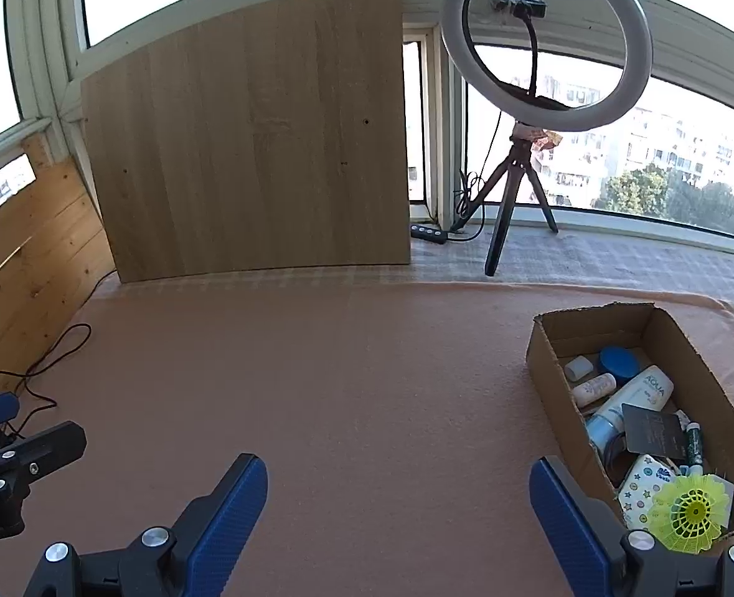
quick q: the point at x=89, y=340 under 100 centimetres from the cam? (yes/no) Yes
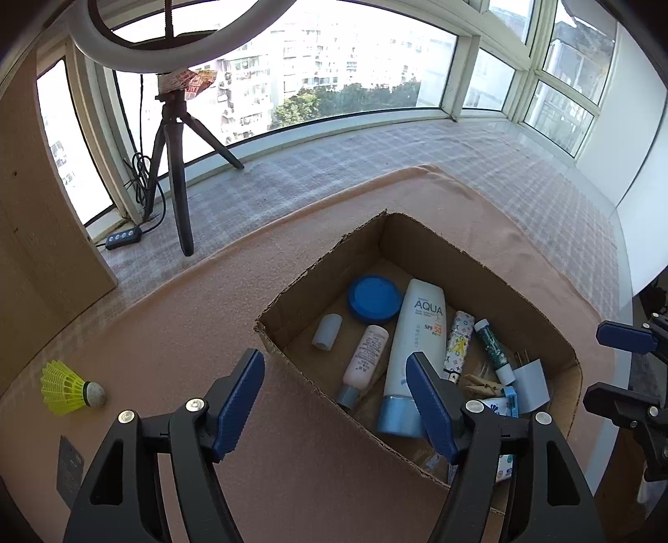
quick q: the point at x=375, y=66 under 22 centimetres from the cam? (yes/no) No
